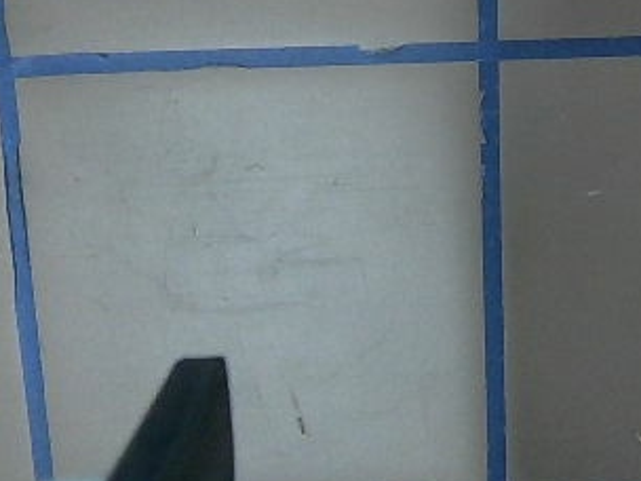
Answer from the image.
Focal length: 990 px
[request] How far is point (568, 281) from me, looking through this camera? Measure in cm. Answer in JSON.
[reply] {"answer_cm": 49.8}
[request] Along the viewing direction, how far away is point (395, 279)? Measure in cm. Answer in JSON.
[reply] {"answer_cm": 50.9}
[request] Can you measure point (559, 7) to point (585, 30)? Measure in cm. Answer in JSON.
[reply] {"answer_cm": 1.7}
[request] Estimate the camera's range to point (473, 98). Measure in cm. Answer in JSON.
[reply] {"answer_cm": 47.9}
[request] Depth estimate for point (559, 7), please. Measure in cm. Answer in JSON.
[reply] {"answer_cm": 46.2}
[request] Checking: how far is point (247, 182) from my camera right now? Measure in cm. Answer in JSON.
[reply] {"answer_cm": 50.5}
